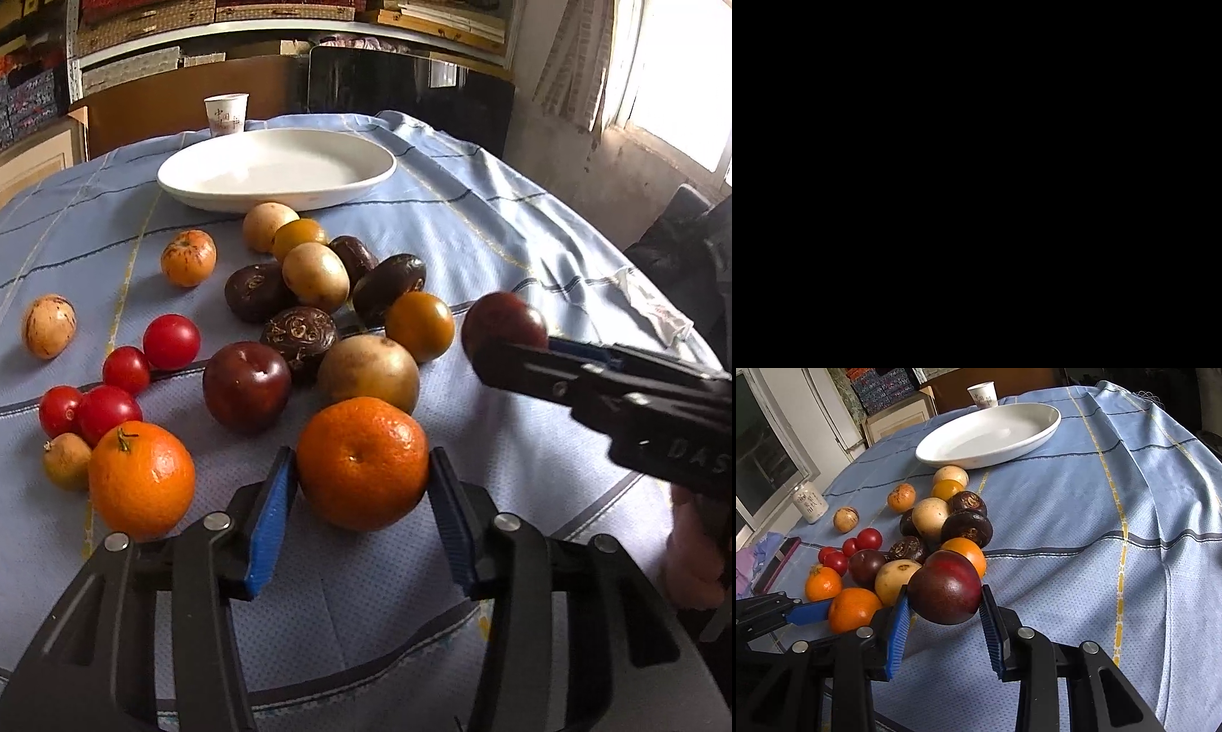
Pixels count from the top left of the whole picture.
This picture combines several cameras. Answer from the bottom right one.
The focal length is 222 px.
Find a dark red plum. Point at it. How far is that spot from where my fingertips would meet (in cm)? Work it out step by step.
Where the fingertips would meet: pixel (948, 595), depth ≈ 12.9 cm
Dark red plum: pixel (947, 586), depth ≈ 10.3 cm
Ahead = object depth - fingertip depth = 10.3 - 12.9 = -2.6 cm
Right of the fingertips ≈ -0.1 cm
Down from the fingertips ≈ -1.2 cm
Distance = sqrt(ahead^2 + right^2 + down^2) = sqrt((-2.6)^2 + (-0.1)^2 + (-1.2)^2) = 2.9 cm
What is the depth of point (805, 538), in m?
0.416
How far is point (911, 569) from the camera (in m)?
0.165
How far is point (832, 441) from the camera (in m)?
1.412
